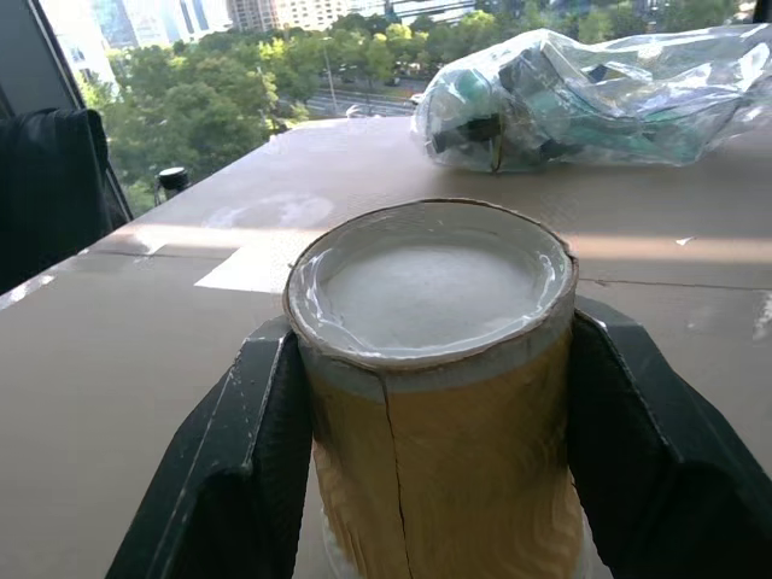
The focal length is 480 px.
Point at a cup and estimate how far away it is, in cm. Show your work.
Position in the image: (430, 308)
Endpoints: (311, 393), (565, 388)
Size in pixels = sqrt((565 - 311)**2 + (393 - 388)**2) = 254 px
True size ~ 4.2 cm
Distance = focal length * true size / size in pixels = 480 * 4.2 / 254 = 7.9 cm
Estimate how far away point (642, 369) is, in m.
0.067
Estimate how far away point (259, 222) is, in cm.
39.6
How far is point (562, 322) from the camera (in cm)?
7.5
